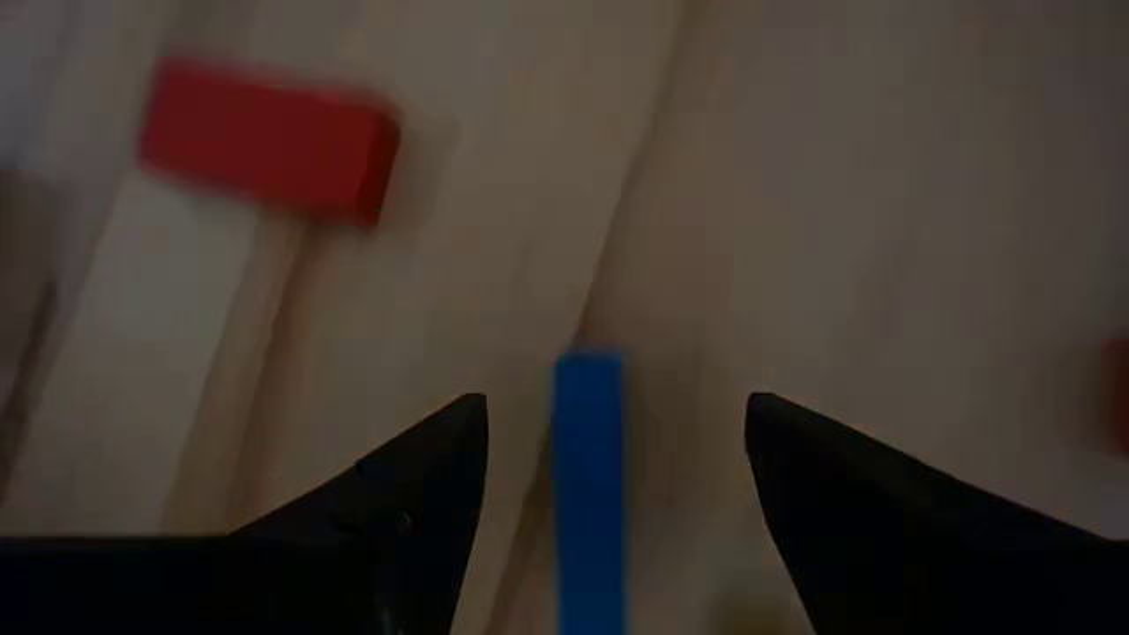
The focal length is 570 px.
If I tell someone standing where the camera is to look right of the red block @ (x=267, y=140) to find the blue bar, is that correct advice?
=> Yes.
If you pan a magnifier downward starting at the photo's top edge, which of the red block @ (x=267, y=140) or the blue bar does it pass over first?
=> The red block.
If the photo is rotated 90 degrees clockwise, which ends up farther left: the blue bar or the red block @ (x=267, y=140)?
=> The blue bar.
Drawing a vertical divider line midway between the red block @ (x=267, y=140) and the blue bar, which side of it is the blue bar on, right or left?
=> Right.
